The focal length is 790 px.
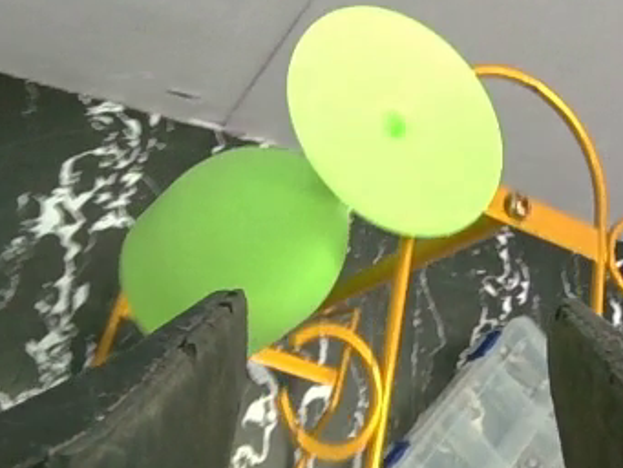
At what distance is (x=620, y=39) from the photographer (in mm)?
465

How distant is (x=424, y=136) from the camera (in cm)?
24.3

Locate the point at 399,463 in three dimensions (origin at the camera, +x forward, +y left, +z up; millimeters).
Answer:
(528, -60, -153)

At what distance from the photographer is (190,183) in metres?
0.321

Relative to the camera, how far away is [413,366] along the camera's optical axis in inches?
23.73

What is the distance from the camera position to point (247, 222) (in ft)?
0.970

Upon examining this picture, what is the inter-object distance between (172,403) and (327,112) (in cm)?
13.8

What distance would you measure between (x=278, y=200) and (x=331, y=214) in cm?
2.0

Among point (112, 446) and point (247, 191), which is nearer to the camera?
point (112, 446)

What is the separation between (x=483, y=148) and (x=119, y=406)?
0.584 feet

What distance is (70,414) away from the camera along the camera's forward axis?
92 mm

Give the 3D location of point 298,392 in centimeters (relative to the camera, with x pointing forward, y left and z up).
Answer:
(56.1, 0.7, -11.1)

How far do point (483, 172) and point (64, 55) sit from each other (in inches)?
14.55

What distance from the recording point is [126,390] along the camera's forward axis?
10.0 centimetres

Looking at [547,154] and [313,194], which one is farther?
[547,154]

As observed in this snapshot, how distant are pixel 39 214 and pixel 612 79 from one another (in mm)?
385

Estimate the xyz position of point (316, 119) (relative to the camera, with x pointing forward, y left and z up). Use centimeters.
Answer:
(22.7, -0.2, 3.3)

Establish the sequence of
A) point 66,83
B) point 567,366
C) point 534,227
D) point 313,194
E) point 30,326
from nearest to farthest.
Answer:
1. point 567,366
2. point 534,227
3. point 313,194
4. point 30,326
5. point 66,83

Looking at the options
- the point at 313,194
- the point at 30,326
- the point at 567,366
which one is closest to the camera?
the point at 567,366

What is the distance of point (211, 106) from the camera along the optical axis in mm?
580

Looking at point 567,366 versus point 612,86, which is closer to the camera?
point 567,366

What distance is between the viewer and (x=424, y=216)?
22.8 centimetres
